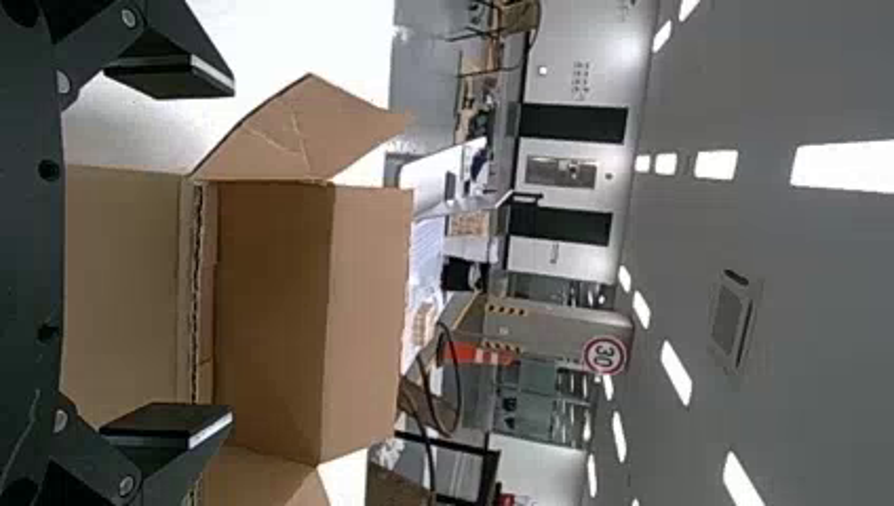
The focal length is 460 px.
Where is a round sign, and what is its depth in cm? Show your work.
Pixel: (604, 351)
Endpoints: (585, 355), (627, 355)
Apparent size = 627 - 585 = 42 px
True size ≈ 44.2 cm
Depth = focal length · true size / apparent size = 460 · 44.2 / 42 = 484.1 cm
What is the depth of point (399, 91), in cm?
321.1
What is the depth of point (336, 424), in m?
0.36
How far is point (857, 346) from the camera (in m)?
2.42
